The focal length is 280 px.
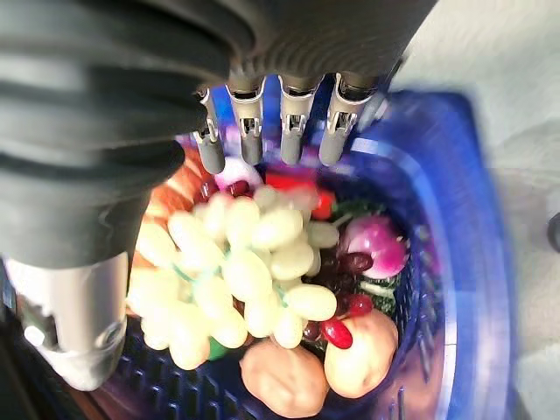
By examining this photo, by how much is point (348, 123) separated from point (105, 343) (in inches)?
5.23

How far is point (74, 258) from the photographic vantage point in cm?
5.7

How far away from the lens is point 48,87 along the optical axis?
40 mm

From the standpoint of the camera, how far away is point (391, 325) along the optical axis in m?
0.306

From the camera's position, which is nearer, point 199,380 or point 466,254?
point 466,254

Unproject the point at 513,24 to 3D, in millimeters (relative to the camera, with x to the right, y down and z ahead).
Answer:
(406, -325, 454)

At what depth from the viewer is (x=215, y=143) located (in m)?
0.148

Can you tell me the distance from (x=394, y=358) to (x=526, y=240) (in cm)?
32.6

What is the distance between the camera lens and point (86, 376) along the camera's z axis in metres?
0.088

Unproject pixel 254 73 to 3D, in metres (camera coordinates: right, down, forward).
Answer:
(-0.003, -0.039, 0.074)

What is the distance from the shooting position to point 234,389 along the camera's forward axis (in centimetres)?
34.1

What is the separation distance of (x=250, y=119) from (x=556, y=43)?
587 mm

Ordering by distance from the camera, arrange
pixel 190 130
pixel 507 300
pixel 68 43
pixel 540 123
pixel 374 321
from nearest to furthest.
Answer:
1. pixel 68 43
2. pixel 190 130
3. pixel 507 300
4. pixel 374 321
5. pixel 540 123

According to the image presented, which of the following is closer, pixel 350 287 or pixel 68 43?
pixel 68 43

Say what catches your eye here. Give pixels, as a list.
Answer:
- green grapes (246, 272)

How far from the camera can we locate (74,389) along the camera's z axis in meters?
0.285

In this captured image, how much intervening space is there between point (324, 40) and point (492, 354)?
0.474 feet

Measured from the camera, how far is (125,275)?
0.259 ft
